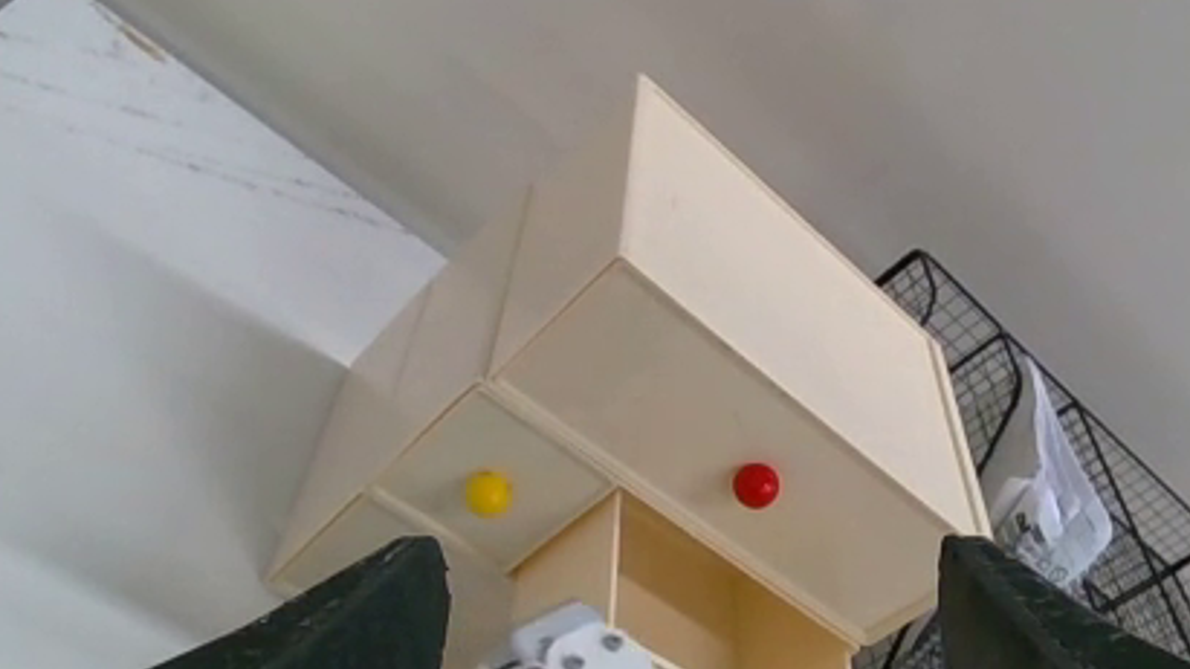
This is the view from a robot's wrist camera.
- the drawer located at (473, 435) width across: 0.07m
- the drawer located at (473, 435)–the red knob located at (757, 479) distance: 0.12m
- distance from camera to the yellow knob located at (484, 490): 0.47m
